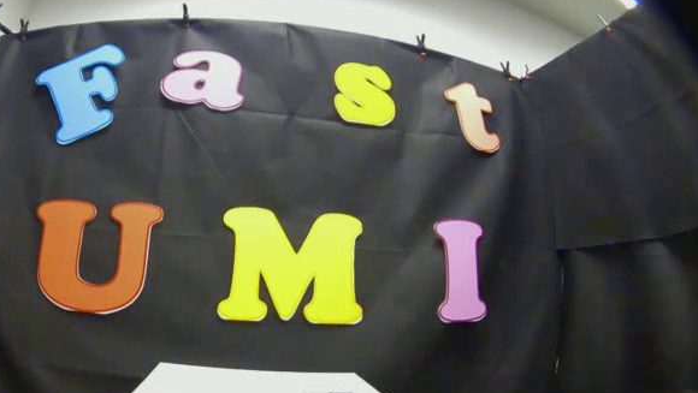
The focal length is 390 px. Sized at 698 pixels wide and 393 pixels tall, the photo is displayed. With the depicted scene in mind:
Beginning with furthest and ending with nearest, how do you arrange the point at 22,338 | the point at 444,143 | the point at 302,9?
the point at 302,9 → the point at 444,143 → the point at 22,338

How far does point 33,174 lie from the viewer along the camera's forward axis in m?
0.71

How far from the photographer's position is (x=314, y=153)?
97.4 centimetres

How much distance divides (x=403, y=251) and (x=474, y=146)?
453 millimetres

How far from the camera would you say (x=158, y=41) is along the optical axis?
0.99 metres

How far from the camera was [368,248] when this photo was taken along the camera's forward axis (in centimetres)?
92.1

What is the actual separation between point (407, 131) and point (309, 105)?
0.918 ft

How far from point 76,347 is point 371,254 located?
729 millimetres

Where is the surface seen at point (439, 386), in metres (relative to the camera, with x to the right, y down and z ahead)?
(0.274, 0.498, 0.853)

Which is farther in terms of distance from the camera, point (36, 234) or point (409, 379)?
point (409, 379)

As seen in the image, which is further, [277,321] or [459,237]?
[459,237]

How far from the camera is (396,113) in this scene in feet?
3.61

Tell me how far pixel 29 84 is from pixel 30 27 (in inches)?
14.71

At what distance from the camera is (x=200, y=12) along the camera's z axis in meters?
1.10

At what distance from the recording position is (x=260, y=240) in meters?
0.85

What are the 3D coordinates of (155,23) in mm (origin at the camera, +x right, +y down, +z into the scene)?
(-522, -661, 1015)

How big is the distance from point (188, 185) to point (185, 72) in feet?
1.28

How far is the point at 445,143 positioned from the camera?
107.2 cm

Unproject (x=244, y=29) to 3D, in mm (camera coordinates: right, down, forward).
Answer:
(-260, -609, 1097)

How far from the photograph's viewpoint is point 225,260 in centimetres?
81.2

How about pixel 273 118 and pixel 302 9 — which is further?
pixel 302 9

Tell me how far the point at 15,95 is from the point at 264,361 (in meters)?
1.05

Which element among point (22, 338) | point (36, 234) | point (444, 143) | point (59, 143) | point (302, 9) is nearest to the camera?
point (22, 338)
